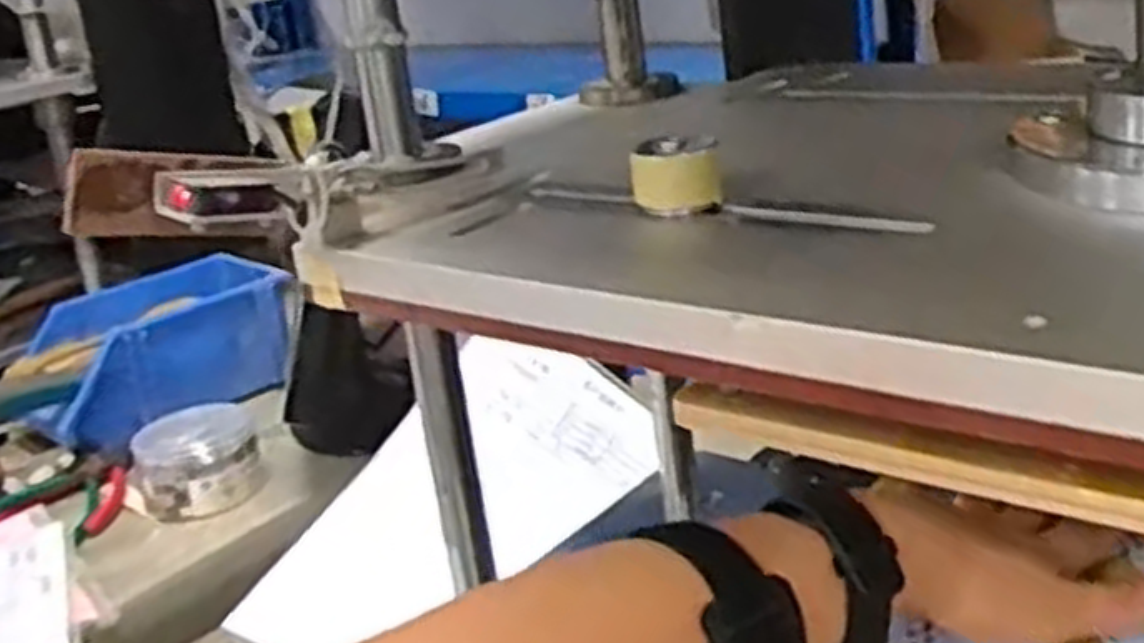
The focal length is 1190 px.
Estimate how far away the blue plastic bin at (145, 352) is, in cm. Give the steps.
Opposite edges: (29, 418), (292, 335)
True size ≈ 28.0 cm
Size in the image = sqrt((292 - 29)^2 + (418 - 335)^2) = 276 px
Distance from the camera = focal length * true size / size in the image = 1190 * 28.0 / 276 = 120.7 cm
